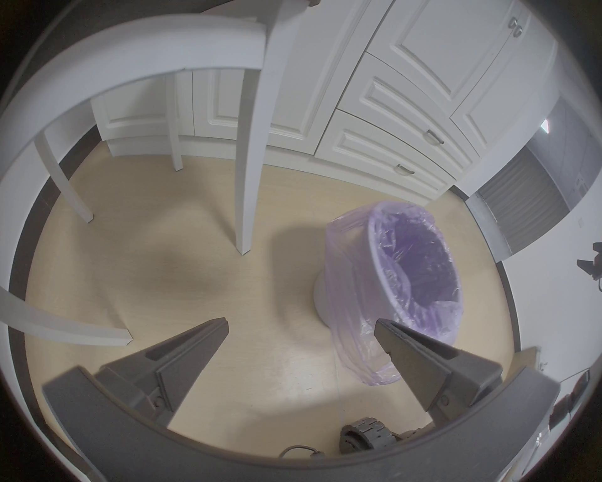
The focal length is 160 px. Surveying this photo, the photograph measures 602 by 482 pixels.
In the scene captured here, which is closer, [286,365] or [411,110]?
[286,365]

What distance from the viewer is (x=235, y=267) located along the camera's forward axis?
13.83 inches

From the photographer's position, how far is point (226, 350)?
26.4 cm

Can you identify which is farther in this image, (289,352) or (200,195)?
(200,195)

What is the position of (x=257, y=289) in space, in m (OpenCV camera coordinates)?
(-0.094, 0.106, 0.344)

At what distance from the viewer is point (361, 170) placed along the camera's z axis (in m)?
0.601

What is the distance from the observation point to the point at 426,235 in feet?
0.880

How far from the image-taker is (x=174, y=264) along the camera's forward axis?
0.305 metres

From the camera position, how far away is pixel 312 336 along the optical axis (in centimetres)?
33.0

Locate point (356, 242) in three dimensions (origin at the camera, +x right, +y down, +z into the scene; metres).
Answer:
(0.070, 0.001, 0.195)

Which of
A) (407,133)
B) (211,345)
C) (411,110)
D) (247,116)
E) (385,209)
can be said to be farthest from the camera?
(407,133)

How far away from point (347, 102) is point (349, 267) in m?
0.469

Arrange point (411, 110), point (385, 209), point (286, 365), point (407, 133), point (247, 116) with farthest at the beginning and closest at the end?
point (407, 133) > point (411, 110) > point (286, 365) > point (385, 209) > point (247, 116)

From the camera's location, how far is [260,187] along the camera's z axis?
0.496 m

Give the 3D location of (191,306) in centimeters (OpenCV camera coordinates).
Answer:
(-22.3, 13.3, 28.0)

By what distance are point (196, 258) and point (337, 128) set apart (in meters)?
0.541

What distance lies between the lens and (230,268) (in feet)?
1.136

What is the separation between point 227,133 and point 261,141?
39.6cm

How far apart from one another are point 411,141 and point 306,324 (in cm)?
69.5

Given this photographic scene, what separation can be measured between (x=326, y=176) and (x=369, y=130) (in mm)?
245

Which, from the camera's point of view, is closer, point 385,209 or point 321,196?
point 385,209

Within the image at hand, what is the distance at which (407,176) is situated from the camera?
2.071ft

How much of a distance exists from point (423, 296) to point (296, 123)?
557 millimetres
